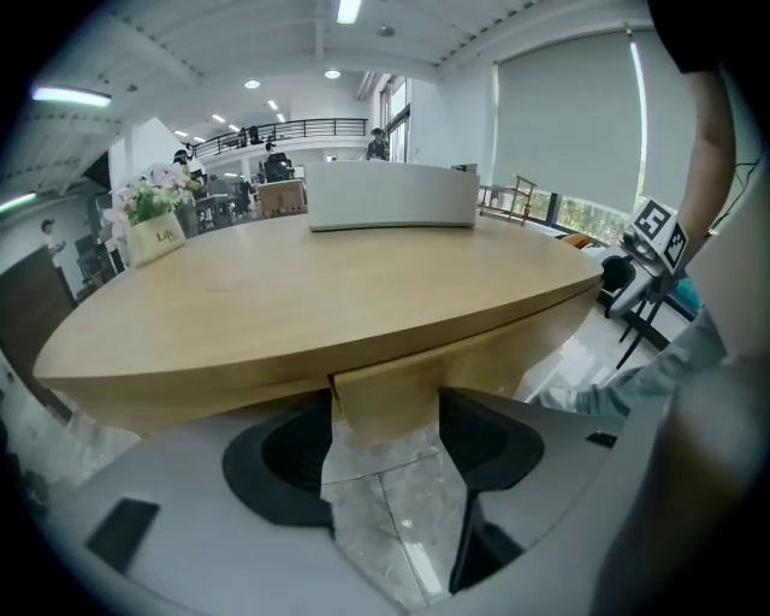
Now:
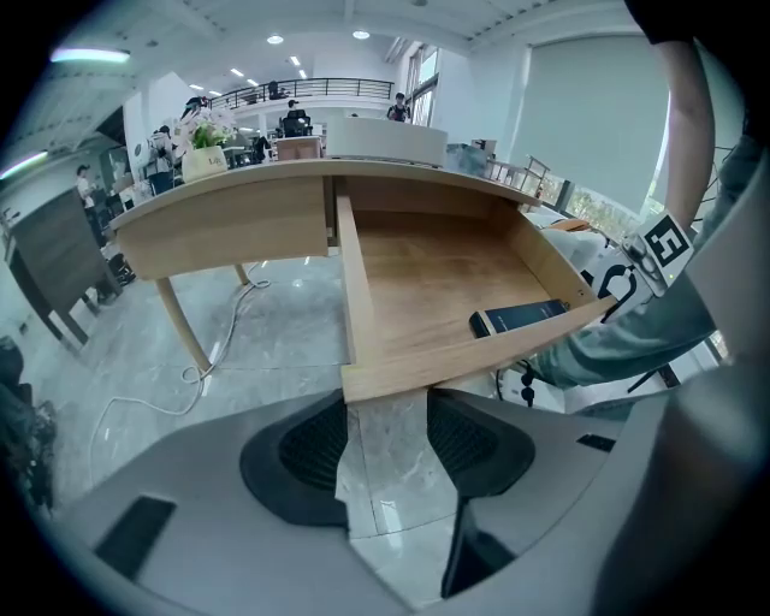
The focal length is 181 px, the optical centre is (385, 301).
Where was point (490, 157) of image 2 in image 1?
[475, 182]
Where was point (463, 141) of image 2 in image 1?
[442, 168]
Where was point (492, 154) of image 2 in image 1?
[477, 178]
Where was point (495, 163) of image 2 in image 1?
[479, 187]
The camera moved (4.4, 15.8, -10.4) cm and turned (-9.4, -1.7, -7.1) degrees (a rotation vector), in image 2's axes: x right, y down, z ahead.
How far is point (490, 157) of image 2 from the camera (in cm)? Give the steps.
Match in image 1: (475, 182)
Lens distortion: too large to triangulate
Depth by eye ≈ 179.6 cm
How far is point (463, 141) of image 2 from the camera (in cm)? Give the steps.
Match in image 1: (442, 168)
Lens distortion: too large to triangulate
Depth by eye ≈ 239.7 cm
